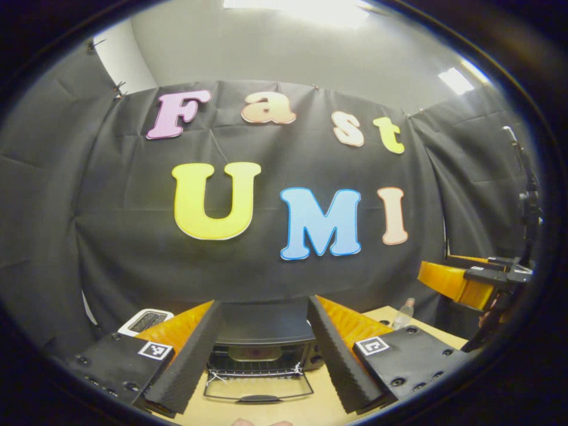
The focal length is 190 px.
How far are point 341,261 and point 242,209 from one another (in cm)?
48.7

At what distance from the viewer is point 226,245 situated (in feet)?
2.230

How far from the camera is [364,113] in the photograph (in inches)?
35.58

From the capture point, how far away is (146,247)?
59.2 centimetres

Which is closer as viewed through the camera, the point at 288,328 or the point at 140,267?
the point at 288,328

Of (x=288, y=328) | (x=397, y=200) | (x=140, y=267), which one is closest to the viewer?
(x=288, y=328)

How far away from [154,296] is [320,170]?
0.946 m

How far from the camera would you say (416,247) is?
0.898 m

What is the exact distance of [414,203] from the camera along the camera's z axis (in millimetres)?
926

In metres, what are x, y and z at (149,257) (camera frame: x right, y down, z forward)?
(-0.527, 0.200, 0.592)

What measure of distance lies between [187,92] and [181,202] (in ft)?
2.309

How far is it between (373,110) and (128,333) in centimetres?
162.8

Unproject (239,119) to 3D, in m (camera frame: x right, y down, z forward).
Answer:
(-0.187, -0.486, 0.751)

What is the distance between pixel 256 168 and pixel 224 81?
65.2cm

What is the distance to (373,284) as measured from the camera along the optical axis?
805mm

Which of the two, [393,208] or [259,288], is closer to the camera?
[259,288]

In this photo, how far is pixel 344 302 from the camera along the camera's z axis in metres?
0.758

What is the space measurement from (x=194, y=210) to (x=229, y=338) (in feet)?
1.708

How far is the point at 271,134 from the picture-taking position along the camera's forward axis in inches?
29.93

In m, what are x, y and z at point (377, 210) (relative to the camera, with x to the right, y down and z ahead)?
(0.455, -0.017, 0.843)

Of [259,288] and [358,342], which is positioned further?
[259,288]

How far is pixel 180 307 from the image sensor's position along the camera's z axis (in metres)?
0.607

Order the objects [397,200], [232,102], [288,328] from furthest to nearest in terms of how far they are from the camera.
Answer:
[397,200] > [232,102] > [288,328]
